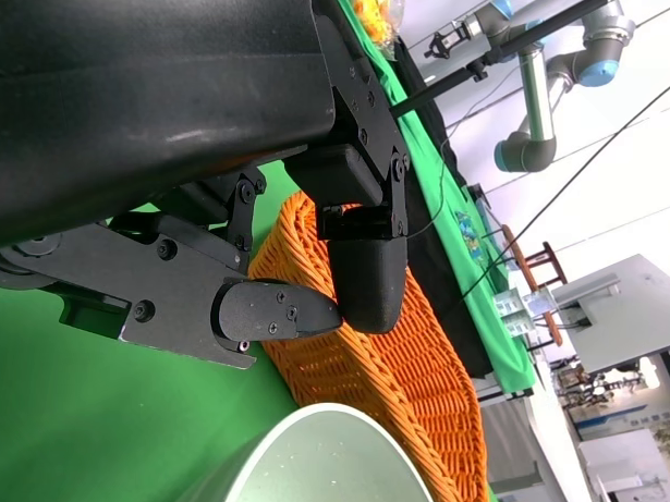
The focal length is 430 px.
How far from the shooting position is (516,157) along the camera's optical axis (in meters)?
1.373

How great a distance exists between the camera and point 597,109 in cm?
155.7

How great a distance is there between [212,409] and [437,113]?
114.5 centimetres

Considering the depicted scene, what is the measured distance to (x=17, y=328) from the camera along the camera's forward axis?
184mm

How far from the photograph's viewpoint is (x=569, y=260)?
5.726 feet

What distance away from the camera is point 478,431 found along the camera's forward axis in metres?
0.423

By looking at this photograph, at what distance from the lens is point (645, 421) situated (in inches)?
212.86

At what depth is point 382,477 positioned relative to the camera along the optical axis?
0.809 ft

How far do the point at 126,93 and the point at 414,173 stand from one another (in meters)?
0.847

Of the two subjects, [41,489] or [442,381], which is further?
[442,381]

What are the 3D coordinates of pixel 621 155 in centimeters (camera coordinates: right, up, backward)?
(108.6, 36.4, -158.0)

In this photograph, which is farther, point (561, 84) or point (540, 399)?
point (561, 84)

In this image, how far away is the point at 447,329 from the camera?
924 mm

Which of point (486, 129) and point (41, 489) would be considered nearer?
point (41, 489)

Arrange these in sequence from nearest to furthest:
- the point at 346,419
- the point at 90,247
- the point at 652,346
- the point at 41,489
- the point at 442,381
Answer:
the point at 90,247 → the point at 41,489 → the point at 346,419 → the point at 442,381 → the point at 652,346

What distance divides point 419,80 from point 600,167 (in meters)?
0.897

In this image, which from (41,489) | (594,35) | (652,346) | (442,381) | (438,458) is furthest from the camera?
(594,35)

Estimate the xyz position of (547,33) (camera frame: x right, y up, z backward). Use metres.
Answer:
(0.382, 0.392, -0.752)

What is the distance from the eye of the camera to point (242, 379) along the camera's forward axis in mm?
286

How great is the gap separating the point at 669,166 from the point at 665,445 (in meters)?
5.674

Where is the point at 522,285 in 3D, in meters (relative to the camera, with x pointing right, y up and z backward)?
(0.521, -0.097, -1.174)

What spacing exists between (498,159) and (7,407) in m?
1.476

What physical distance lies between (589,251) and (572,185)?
0.283 metres
